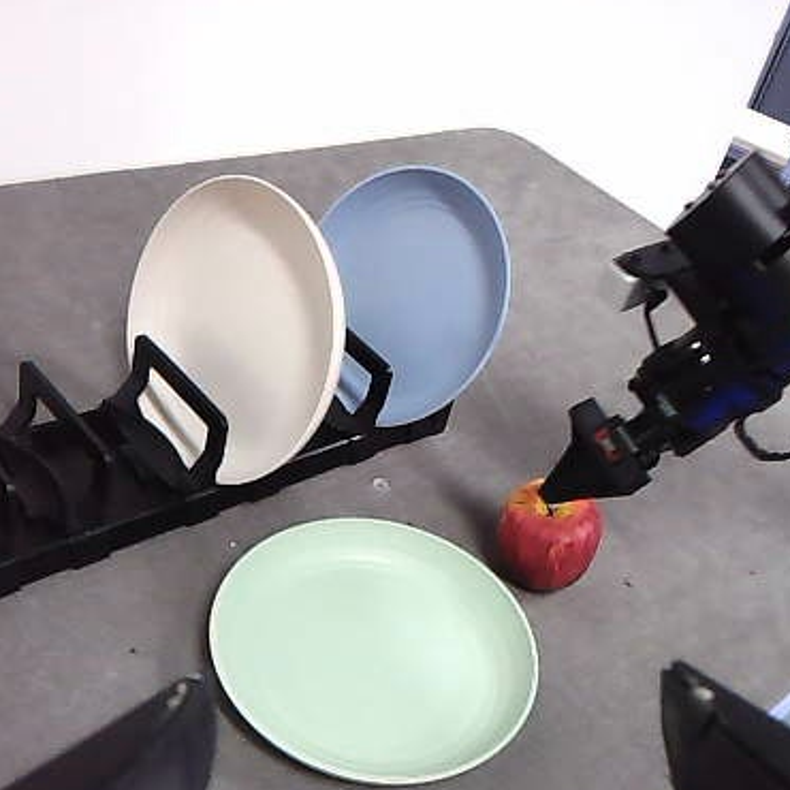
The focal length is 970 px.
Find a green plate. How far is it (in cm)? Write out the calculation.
Position in the image: (370, 645)
Edge pixels: (212, 651), (534, 651)
Size in pixels = 534 - 212 = 322 px
Real size ≈ 19.6 cm
Depth = focal length · real size / size in pixels = 970 · 19.6 / 322 = 59.0 cm
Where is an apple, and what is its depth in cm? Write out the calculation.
Position in the image: (545, 543)
Edge pixels: (500, 521), (591, 557)
Size in pixels = √((591 - 500)² + (557 - 521)²) = 98 px
Real size ≈ 6.6 cm
Depth = focal length · real size / size in pixels = 970 · 6.6 / 98 = 65.3 cm
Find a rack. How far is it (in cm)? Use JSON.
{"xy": [9, 507], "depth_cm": 58.3}
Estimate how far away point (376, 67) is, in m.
1.078
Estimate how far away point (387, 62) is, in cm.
108.1
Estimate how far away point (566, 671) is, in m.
0.634
